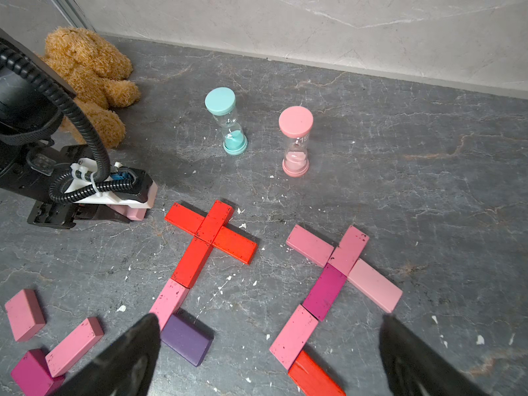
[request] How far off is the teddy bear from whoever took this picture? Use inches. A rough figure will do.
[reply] I'd estimate 18 inches.
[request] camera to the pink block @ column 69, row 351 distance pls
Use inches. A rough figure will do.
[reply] Its depth is about 11 inches.
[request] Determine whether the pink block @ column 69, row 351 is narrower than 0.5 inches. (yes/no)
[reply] no
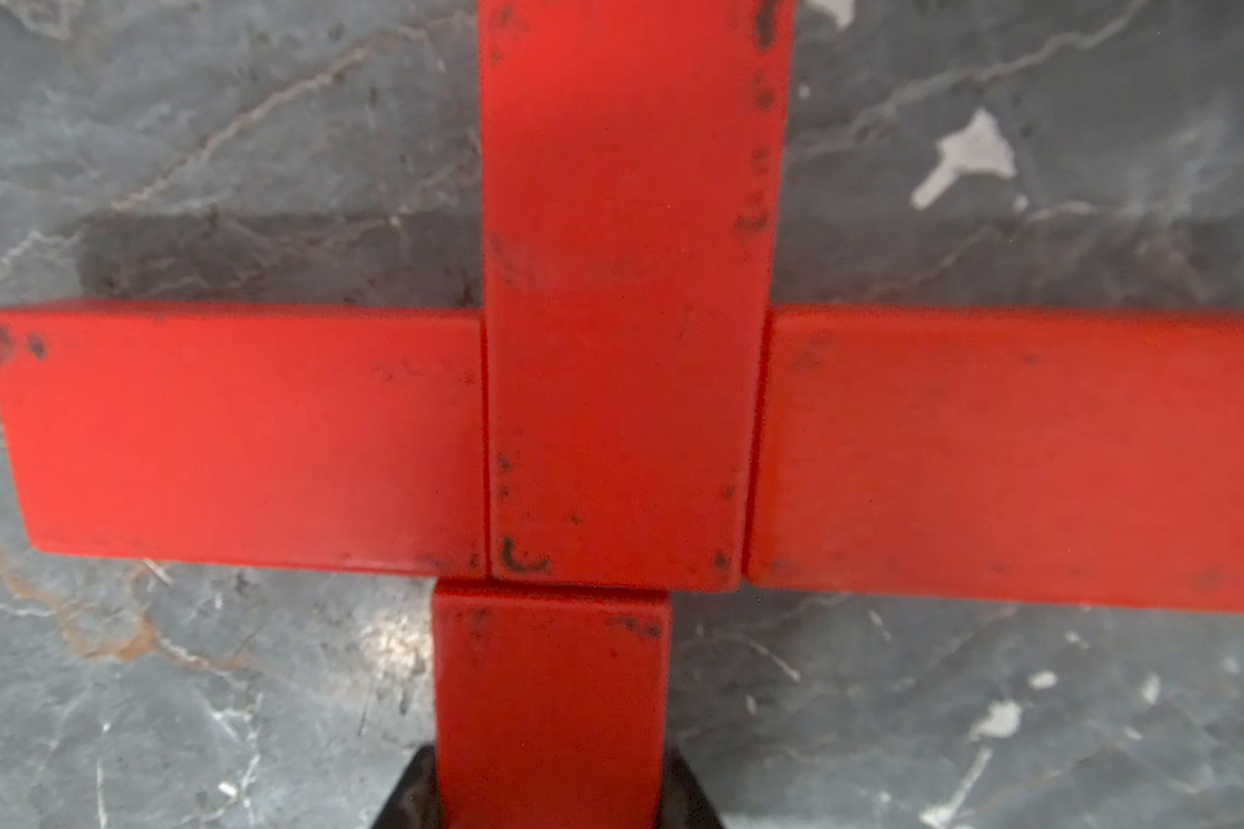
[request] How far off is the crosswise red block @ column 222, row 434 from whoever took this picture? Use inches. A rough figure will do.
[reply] I'd estimate 3 inches.
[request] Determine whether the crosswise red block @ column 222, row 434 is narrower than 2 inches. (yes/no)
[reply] yes
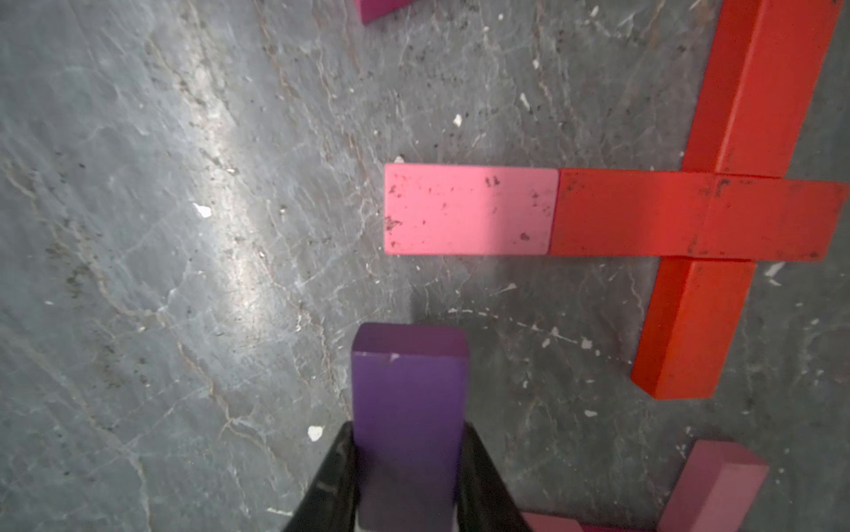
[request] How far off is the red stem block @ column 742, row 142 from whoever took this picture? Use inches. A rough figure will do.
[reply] I'd estimate 4 inches.
